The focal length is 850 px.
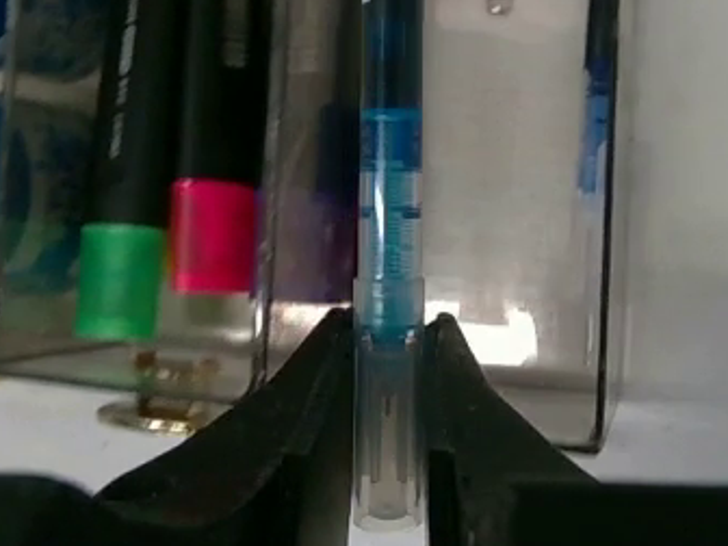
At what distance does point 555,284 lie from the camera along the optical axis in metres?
0.24

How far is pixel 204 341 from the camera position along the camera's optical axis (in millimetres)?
273

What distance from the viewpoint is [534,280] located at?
0.24 m

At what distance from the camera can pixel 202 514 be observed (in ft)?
0.22

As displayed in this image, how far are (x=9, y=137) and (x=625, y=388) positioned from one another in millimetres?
179

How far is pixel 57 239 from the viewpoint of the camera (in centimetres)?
25.0

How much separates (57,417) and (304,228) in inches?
5.25

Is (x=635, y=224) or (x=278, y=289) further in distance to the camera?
(x=635, y=224)

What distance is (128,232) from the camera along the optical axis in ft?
0.80

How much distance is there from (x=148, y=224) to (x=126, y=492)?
176 millimetres

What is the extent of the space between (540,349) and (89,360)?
0.405 ft

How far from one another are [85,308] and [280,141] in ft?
0.28

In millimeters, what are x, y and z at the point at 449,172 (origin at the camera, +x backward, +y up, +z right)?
(-248, 30, 25)

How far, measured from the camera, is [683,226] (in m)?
0.22

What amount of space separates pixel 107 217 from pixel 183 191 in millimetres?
22

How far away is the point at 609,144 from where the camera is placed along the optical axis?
0.733 feet

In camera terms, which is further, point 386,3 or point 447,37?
point 447,37

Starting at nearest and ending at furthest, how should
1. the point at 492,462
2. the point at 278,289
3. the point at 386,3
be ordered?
the point at 492,462
the point at 386,3
the point at 278,289

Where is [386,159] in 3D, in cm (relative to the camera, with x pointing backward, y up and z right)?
(-12.9, 1.7, 0.4)

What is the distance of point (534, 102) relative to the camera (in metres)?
0.24

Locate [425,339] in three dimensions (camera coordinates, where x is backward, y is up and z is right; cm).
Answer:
(-13.2, -1.0, 1.0)

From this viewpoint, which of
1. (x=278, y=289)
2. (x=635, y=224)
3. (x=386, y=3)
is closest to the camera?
(x=386, y=3)
